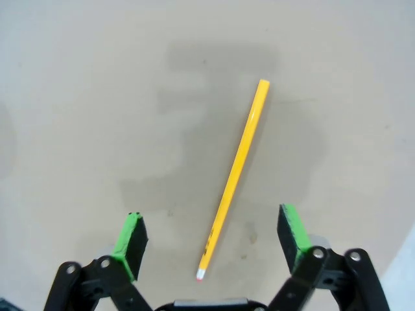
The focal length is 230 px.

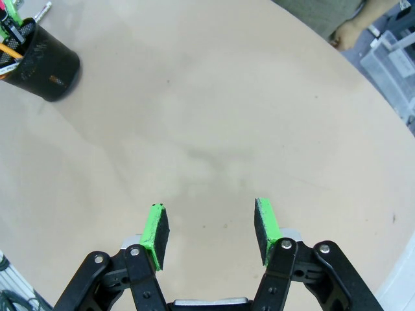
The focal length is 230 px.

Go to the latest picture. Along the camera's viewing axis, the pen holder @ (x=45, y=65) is 0.201 metres out.
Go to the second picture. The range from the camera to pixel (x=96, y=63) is 0.282 metres.
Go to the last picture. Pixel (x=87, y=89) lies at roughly 0.281 metres from the camera.
